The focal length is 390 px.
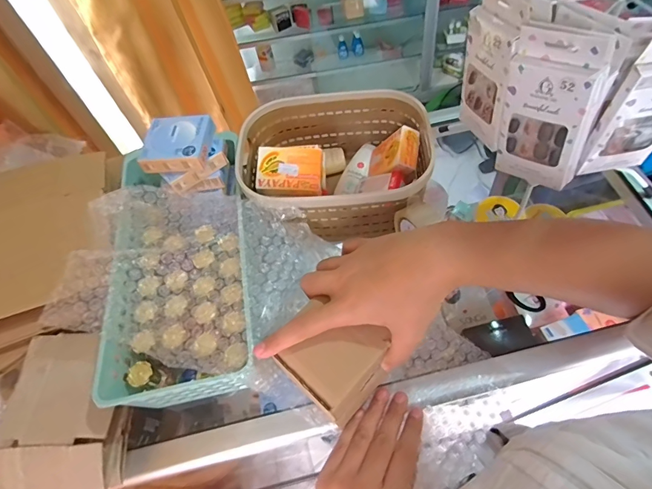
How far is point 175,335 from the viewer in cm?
37.8

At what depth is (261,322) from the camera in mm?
352

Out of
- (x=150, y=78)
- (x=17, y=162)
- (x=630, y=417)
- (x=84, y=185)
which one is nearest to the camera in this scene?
(x=630, y=417)

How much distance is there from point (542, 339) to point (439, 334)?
0.198 m

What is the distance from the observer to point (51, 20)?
800mm

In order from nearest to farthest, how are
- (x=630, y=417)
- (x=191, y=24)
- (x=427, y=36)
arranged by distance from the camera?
(x=630, y=417) < (x=191, y=24) < (x=427, y=36)

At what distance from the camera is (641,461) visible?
21.5cm

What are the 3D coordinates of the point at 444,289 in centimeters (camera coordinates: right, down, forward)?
(9.0, 3.4, 28.7)

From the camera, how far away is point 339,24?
1680mm

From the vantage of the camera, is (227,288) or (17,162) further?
(17,162)

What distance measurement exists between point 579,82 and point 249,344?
0.343m

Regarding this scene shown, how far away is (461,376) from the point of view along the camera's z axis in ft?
1.249

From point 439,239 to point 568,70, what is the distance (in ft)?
0.558

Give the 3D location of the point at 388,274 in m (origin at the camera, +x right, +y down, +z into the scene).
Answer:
(0.048, 0.023, 0.293)

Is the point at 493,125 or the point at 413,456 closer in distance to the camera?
the point at 413,456

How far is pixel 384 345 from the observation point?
0.326 metres

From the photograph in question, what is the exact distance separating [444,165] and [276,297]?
4.304ft

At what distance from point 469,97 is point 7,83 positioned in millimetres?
568

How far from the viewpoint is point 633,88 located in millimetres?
293

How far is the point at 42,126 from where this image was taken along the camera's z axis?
56.5cm

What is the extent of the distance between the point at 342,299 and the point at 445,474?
0.180m

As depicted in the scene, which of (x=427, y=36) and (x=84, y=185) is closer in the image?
(x=84, y=185)

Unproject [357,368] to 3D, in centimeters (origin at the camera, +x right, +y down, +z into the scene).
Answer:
(2.7, 10.2, 31.9)
